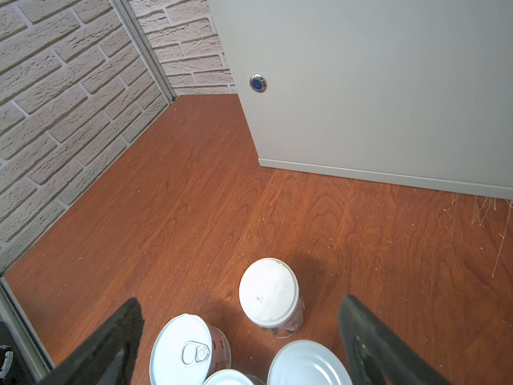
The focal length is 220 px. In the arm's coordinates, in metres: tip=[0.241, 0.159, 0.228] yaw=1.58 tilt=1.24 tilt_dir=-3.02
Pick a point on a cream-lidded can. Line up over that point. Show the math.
Cream-lidded can: at (192, 349)
Going straight down, the gripper lands at: (293, 360)
Offset right in the image ≈ -0.109 m
Offset up in the image ≈ 0.014 m
Image right, in the arm's axes = (cos(yaw), sin(yaw)) = (cos(1.58), sin(1.58)) = (-0.009, 1.000)
Image up, in the arm's axes = (-sin(yaw), cos(yaw)) = (-1.000, -0.009)
Move = offset right × image right + offset up × image up = -0.109 × (-0.009, 1.000) + 0.014 × (-1.000, -0.009) = (-0.013, -0.109) m
Target = tip + move = (0.241, 0.159) + (-0.013, -0.109) = (0.228, 0.050) m
Length of the move = √((-0.013)² + (-0.109)²) = 0.110 m
Lined up before the move (within 0.02 m)? 0.110 ≥ 0.02, so no
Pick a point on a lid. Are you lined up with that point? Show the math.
Lid: at (269, 287)
Going straight down, the gripper lands at: (293, 360)
Offset right in the image ≈ -0.014 m
Offset up in the image ≈ 0.059 m
Image right, in the arm's axes = (cos(yaw), sin(yaw)) = (cos(1.58), sin(1.58)) = (-0.009, 1.000)
Image up, in the arm's axes = (-sin(yaw), cos(yaw)) = (-1.000, -0.009)
Move = offset right × image right + offset up × image up = -0.014 × (-0.009, 1.000) + 0.059 × (-1.000, -0.009) = (-0.059, -0.015) m
Target = tip + move = (0.241, 0.159) + (-0.059, -0.015) = (0.182, 0.144) m
Length of the move = √((-0.059)² + (-0.015)²) = 0.061 m
Lined up (within 0.02 m)? 0.061 ≥ 0.02, so no
